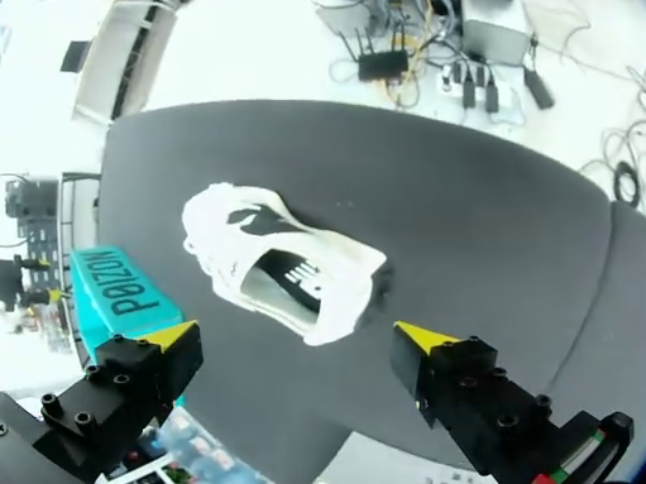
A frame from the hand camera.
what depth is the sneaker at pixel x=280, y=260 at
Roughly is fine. Estimated at 29 cm.
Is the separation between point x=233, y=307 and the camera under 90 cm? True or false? true
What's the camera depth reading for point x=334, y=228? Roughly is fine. It's about 30 cm away.
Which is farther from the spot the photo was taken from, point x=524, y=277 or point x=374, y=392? Looks like point x=374, y=392.
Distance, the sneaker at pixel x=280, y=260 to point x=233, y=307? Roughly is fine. About 15 cm apart.
